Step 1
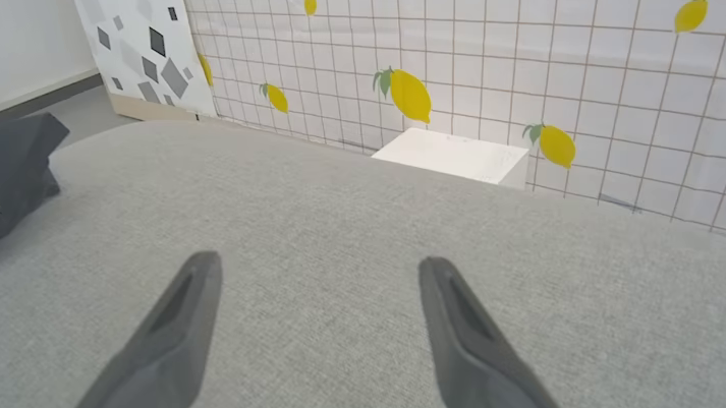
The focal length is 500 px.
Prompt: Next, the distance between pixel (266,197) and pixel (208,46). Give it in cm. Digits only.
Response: 91

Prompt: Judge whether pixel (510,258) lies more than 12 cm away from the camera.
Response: Yes

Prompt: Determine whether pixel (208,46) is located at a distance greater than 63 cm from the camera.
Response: Yes

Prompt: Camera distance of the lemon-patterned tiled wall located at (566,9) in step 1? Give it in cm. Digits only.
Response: 67

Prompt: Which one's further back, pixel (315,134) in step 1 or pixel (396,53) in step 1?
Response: pixel (315,134) in step 1

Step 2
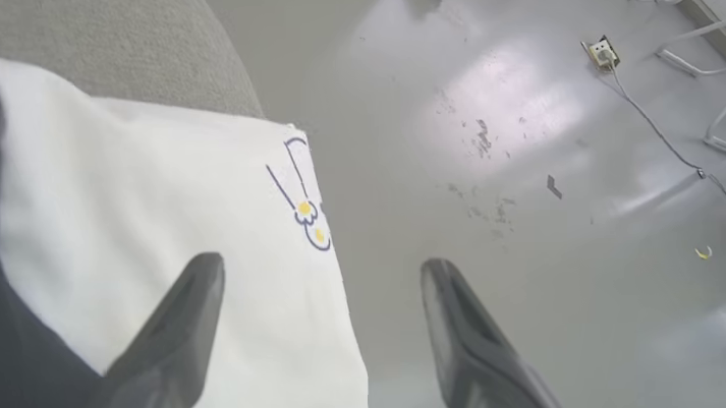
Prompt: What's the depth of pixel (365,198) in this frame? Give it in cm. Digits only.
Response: 78

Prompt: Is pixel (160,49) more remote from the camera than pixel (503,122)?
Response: No

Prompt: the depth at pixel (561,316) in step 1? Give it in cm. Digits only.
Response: 21

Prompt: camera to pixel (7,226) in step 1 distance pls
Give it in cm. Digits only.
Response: 30

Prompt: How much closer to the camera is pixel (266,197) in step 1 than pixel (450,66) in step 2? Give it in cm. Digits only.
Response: 78

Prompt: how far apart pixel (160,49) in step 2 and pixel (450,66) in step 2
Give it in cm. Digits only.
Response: 93

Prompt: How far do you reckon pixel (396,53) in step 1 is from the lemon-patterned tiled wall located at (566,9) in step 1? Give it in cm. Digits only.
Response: 26

